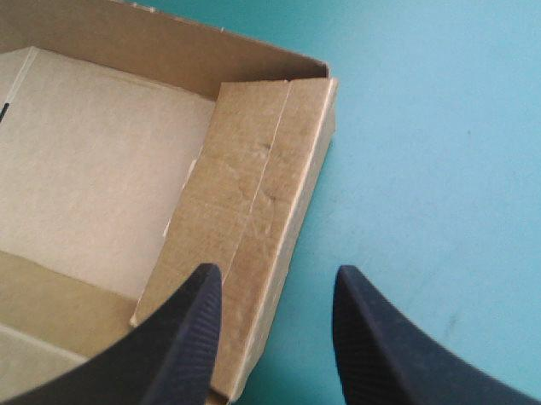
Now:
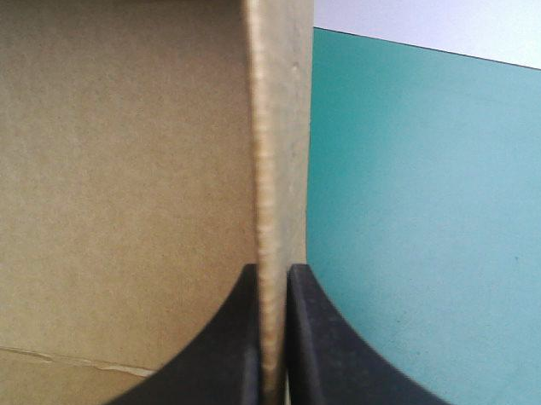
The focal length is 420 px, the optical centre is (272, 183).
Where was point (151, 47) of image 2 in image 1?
out of view
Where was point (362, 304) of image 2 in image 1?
hidden
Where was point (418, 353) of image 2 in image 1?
[353, 233]
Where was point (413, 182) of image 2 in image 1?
[361, 40]
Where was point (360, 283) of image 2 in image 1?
hidden
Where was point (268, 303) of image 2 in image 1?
moved
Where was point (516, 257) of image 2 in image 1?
[467, 128]
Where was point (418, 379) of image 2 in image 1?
[351, 260]
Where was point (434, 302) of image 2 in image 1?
[374, 179]
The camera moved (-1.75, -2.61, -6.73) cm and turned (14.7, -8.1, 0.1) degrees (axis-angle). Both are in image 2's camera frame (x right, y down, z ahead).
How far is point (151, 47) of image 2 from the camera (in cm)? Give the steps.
In image 1: out of view, so can't triangulate
Estimated depth ≈ 16.7 cm
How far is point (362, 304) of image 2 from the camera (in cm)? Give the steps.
In image 1: hidden, so can't triangulate
Estimated depth ≈ 38.6 cm
